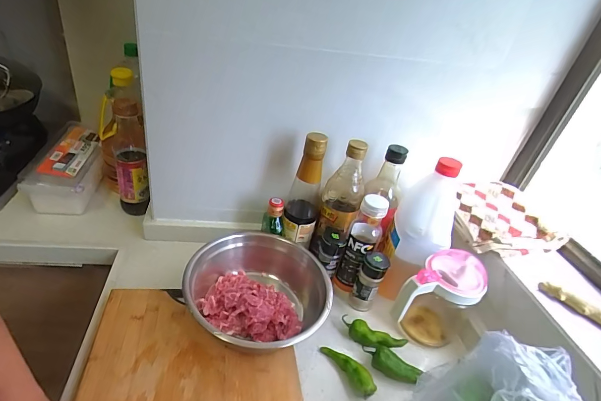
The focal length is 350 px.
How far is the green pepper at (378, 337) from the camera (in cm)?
53.2
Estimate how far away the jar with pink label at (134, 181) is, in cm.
72.5
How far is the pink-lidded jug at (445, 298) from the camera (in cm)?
53.0
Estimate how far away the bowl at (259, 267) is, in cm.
53.0
